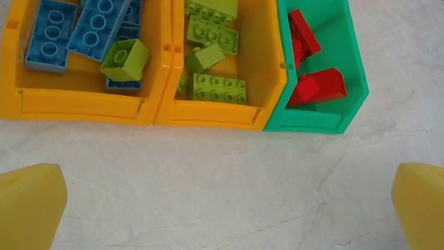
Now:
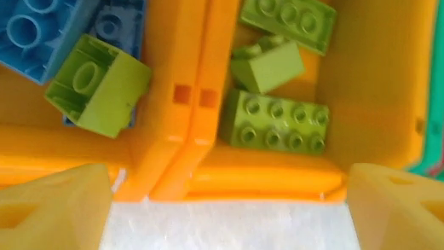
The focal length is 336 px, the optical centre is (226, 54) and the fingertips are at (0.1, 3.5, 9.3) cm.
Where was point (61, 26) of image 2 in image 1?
[108, 33]
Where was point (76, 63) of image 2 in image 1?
[114, 52]
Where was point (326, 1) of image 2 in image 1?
[231, 27]
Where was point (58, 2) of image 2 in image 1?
[106, 24]
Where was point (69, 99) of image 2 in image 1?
[113, 67]
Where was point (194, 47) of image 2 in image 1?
[168, 30]
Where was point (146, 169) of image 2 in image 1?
[154, 91]
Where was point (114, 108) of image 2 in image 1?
[135, 65]
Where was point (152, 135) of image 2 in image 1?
[155, 71]
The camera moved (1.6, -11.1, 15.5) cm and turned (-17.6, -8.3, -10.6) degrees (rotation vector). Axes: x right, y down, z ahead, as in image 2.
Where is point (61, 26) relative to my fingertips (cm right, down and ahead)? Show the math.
Match in image 1: (108, 33)
Lens distortion: small
With the camera's turn undone = (108, 33) rotated by (17.6, 8.3, 10.6) degrees = (169, -91)
Disparity in y = -91 - 26 = -117 px
Pixels from centre = -91 - 54 = -145 px
Depth = (focal length * move down - pixels from centre * move ahead) / disparity = (336 * (-11.1) - (-145) * 15.5) / (-117) = (-3729.6 - (-2247.5)) / (-117) = -1482.1 / (-117) = 12.7 cm
Right of the camera = (x - centre x) * depth / focal length = (61 - 226) * 12.7 / 336 = -6.2 cm
Down from the camera = (y - centre y) * depth / focal length = (26 - 54) * 12.7 / 336 = -1.1 cm
From the fingertips = (right, down, depth) - fingertips = (-6.2, -1.1, 12.7) - (0.1, 3.5, 9.3) = (-6.3, -4.6, 3.4) cm
Between the fingers? no
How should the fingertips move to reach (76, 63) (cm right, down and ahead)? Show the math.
Match in image 1: (114, 52)
Lens distortion: small
With the camera's turn undone = (114, 52) rotated by (17.6, 8.3, 10.6) degrees = (173, -69)
Disparity in y = -69 - 63 = -132 px
Pixels from centre = -69 - 54 = -123 px
Depth = (focal length * move down - pixels from centre * move ahead) / disparity = (336 * (-11.1) - (-123) * 15.5) / (-132) = (-3729.6 - (-1906.5)) / (-132) = -1823.1 / (-132) = 13.8 cm
Right of the camera = (x - centre x) * depth / focal length = (76 - 226) * 13.8 / 336 = -6.2 cm
Down from the camera = (y - centre y) * depth / focal length = (63 - 54) * 13.8 / 336 = 0.4 cm
From the fingertips = (right, down, depth) - fingertips = (-6.2, 0.4, 13.8) - (0.1, 3.5, 9.3) = (-6.3, -3.1, 4.5) cm
Between the fingers? no
